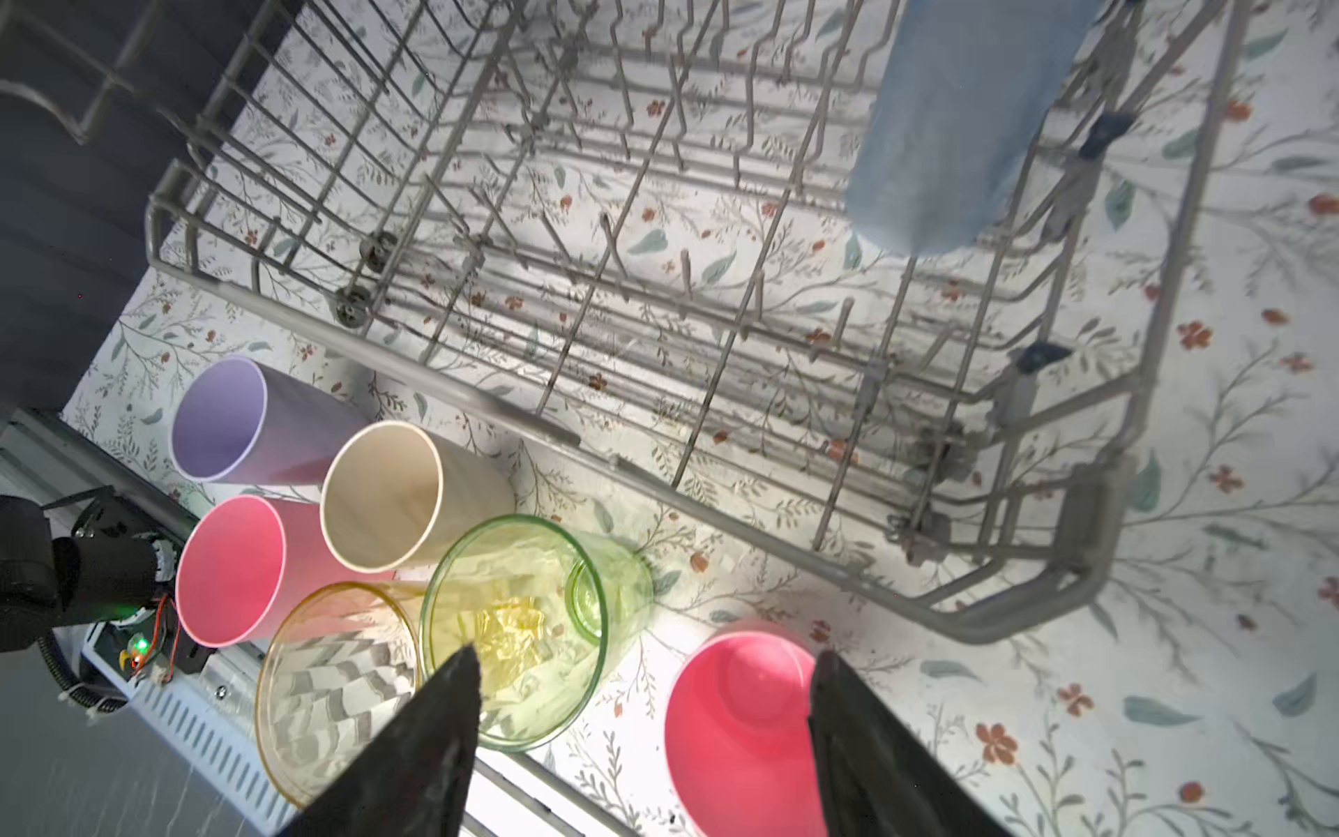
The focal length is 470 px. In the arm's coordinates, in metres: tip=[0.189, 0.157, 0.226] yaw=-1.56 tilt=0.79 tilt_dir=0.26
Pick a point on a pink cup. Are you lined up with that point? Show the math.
Pink cup: pixel (258, 562)
Spot straight below the gripper: (725, 592)
Error right in the image ≈ -0.308 m
Error up in the image ≈ 0.020 m
Image right, in the arm's axes = (cos(yaw), sin(yaw)) = (cos(-1.56), sin(-1.56)) = (0.011, -1.000)
Image up, in the arm's axes = (-sin(yaw), cos(yaw)) = (1.000, 0.011)
Move = error right × image right + error up × image up = -0.308 × (0.011, -1.000) + 0.020 × (1.000, 0.011) = (0.017, 0.308) m
New position = tip + move = (0.189, 0.157) + (0.017, 0.308) = (0.206, 0.465) m
Distance to move = √(0.017² + 0.308²) = 0.308 m
Lined up (within 0.02 m)? 0.308 ≥ 0.02, so no
